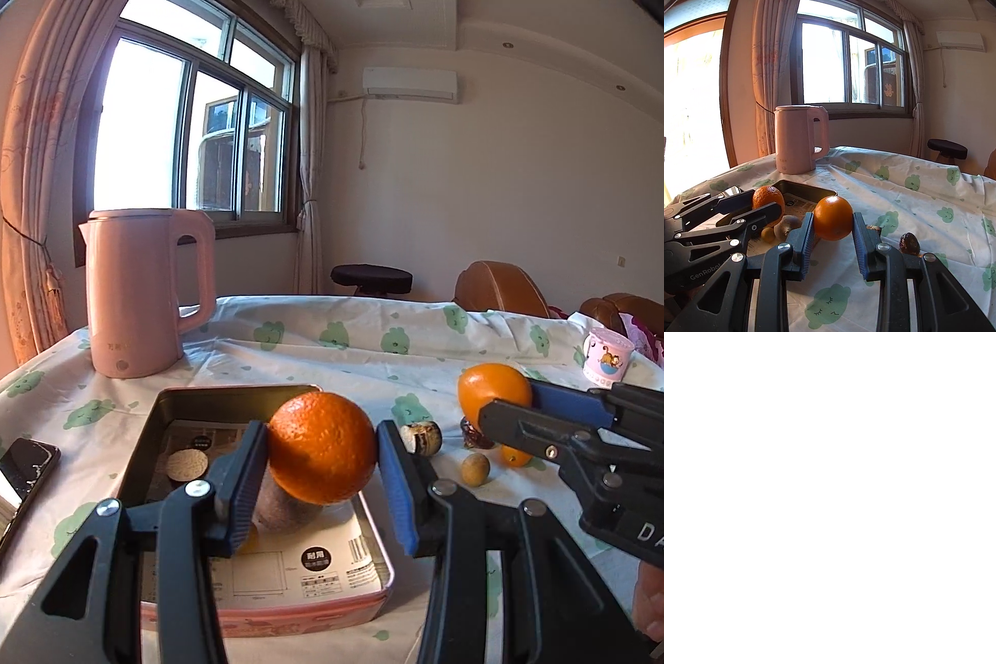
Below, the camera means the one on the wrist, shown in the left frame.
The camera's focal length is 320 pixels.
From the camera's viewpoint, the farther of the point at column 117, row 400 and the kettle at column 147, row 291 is the kettle at column 147, row 291.
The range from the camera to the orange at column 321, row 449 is 104 mm.
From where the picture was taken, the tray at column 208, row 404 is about 265 mm away.
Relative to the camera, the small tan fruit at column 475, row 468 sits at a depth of 217 mm.
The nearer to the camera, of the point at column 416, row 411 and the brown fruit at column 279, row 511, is the brown fruit at column 279, row 511.
